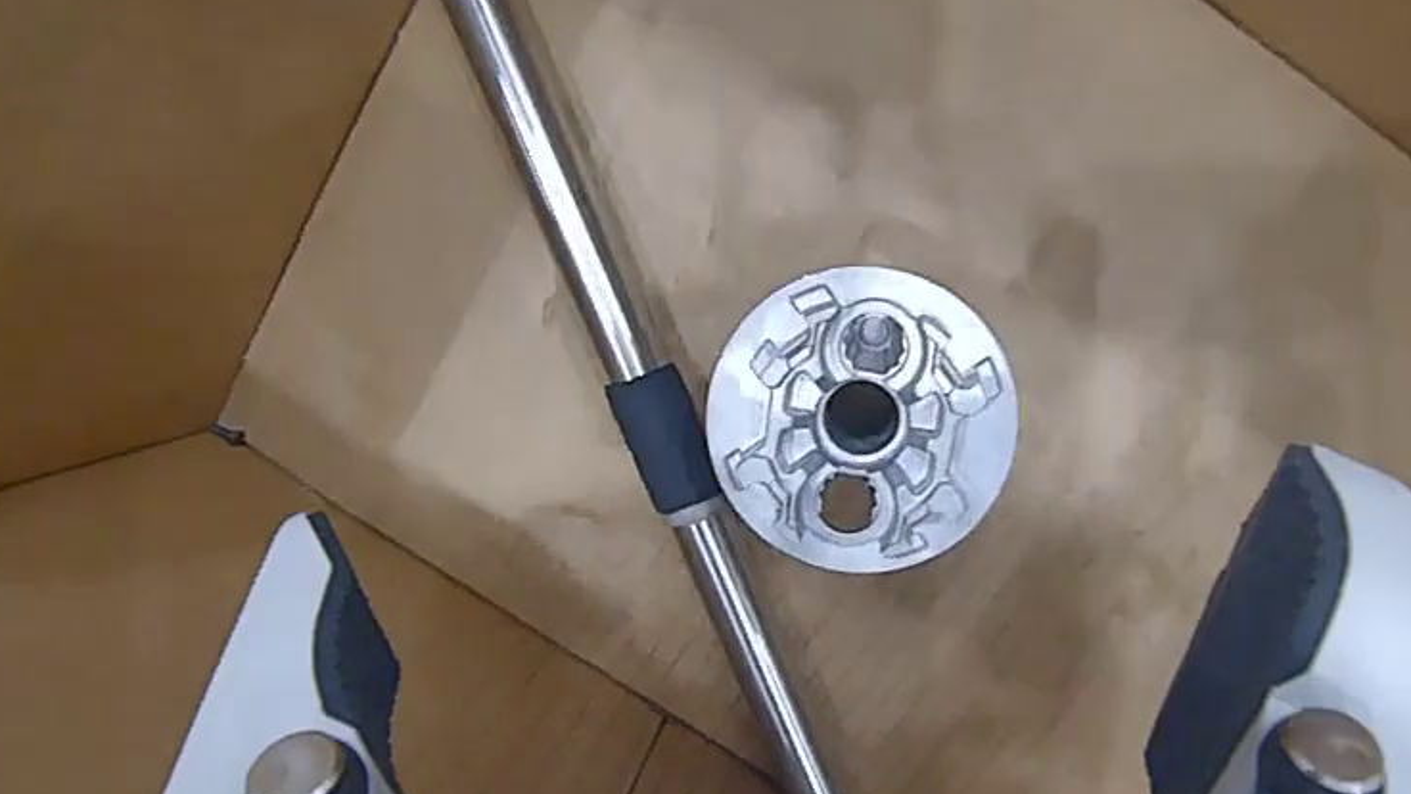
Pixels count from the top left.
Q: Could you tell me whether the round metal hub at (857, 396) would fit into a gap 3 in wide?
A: Yes
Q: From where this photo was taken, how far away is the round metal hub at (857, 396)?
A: About 187 mm
